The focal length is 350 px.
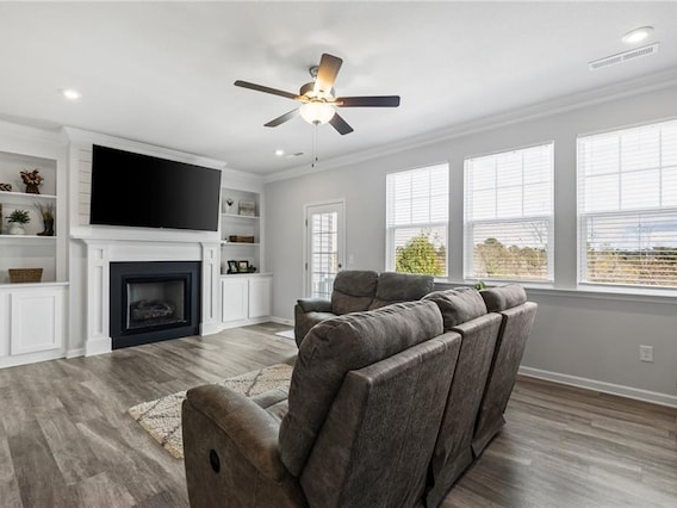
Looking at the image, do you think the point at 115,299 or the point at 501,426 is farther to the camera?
the point at 115,299

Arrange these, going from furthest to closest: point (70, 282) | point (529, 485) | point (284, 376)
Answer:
point (70, 282)
point (284, 376)
point (529, 485)

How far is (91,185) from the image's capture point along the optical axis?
14.2 feet

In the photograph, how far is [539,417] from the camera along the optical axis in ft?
9.07

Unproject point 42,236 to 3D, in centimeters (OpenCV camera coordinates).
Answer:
(-357, -21, 418)

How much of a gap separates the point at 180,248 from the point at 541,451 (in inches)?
192

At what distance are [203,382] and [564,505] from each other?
2.94 meters

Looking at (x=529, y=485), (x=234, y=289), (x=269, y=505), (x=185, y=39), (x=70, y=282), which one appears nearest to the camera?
(x=269, y=505)

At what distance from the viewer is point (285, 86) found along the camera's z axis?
3.14 m

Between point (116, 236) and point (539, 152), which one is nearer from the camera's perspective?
point (539, 152)

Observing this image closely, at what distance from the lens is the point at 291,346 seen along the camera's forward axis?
4.77 metres

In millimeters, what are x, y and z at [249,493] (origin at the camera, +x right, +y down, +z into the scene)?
(-306, 819, 1208)

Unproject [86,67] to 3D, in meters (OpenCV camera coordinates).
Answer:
(-2.02, -1.49, 2.79)

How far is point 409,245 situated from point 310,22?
3.06 meters

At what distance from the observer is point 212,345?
479cm

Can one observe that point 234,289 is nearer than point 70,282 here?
No

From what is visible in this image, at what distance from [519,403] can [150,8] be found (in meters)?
3.96

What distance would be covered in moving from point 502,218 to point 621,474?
8.24 ft

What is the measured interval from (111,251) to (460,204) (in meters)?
4.42

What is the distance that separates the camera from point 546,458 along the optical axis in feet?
7.26

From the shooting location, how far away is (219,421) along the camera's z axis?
1.29 metres

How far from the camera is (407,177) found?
4.84m

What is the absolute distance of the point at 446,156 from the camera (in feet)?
14.4
